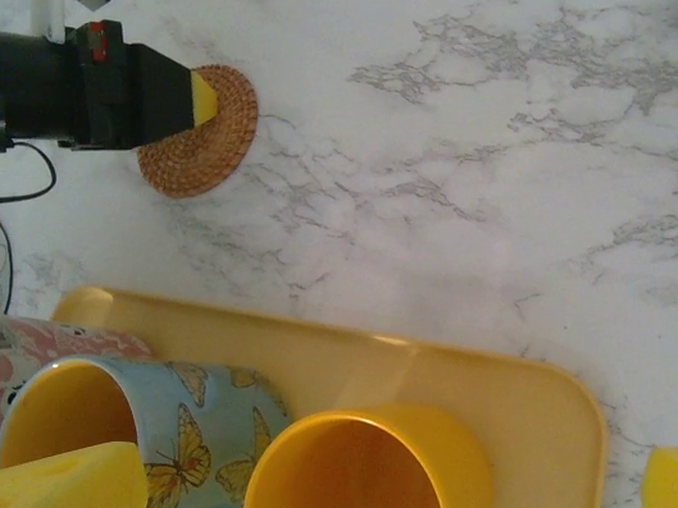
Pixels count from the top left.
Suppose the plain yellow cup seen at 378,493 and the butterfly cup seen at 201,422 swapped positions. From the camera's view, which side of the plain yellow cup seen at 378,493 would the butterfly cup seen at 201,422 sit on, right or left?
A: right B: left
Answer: A: right
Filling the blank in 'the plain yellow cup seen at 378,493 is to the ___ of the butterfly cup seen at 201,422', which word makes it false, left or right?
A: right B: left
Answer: B: left
